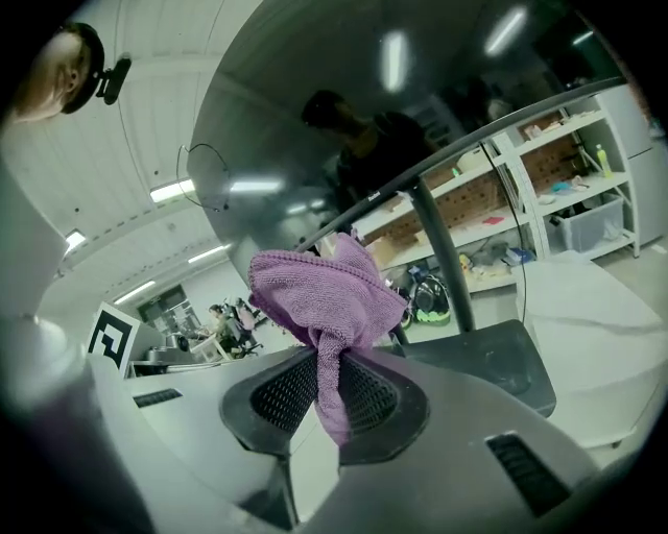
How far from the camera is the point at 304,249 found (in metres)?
0.361

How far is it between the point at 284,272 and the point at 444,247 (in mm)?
338

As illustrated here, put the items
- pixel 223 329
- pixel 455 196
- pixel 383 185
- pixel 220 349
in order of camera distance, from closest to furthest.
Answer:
pixel 383 185 → pixel 455 196 → pixel 220 349 → pixel 223 329

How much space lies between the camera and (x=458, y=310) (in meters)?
0.321

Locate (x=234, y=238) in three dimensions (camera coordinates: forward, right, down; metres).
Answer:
(0.529, -0.356, -0.111)

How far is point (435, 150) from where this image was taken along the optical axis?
161 millimetres

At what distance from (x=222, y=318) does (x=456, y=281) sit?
314.0 centimetres

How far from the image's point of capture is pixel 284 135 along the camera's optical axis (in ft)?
0.869

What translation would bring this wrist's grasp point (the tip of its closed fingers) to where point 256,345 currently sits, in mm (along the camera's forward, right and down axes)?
(2727, -1487, 1508)

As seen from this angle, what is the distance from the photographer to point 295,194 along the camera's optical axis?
317 mm

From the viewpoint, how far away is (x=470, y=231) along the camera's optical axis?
1.012 m

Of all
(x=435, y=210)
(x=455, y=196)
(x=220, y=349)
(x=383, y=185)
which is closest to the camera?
(x=383, y=185)

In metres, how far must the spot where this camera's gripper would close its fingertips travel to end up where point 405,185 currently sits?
0.233

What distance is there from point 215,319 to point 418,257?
317.4 centimetres

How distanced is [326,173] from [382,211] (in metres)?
1.613

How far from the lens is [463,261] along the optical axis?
1201mm

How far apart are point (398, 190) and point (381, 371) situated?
0.234 metres

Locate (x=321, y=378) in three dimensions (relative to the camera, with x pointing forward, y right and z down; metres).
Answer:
(0.094, -0.006, 0.074)

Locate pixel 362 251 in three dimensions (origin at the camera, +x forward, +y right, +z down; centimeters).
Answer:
(11.6, 2.4, -1.2)

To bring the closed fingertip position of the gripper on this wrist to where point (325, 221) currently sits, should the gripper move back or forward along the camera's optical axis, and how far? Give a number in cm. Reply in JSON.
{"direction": "forward", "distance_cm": 20.0}

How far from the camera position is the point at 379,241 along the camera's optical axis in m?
1.499

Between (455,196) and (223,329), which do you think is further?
(223,329)

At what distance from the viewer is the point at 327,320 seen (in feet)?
0.294

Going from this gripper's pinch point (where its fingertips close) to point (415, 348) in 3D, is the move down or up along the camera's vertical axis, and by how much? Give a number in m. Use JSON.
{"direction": "down", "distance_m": 0.171}

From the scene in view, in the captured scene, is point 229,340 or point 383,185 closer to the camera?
point 383,185

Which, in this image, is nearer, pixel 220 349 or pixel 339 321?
pixel 339 321

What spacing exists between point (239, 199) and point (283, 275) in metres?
0.469
